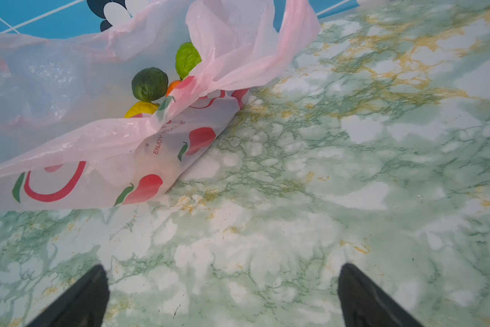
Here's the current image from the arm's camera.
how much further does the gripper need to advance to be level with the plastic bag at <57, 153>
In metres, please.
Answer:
around 0.117 m
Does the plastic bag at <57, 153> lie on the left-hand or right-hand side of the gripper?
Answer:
left
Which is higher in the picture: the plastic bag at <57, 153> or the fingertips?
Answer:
the plastic bag at <57, 153>
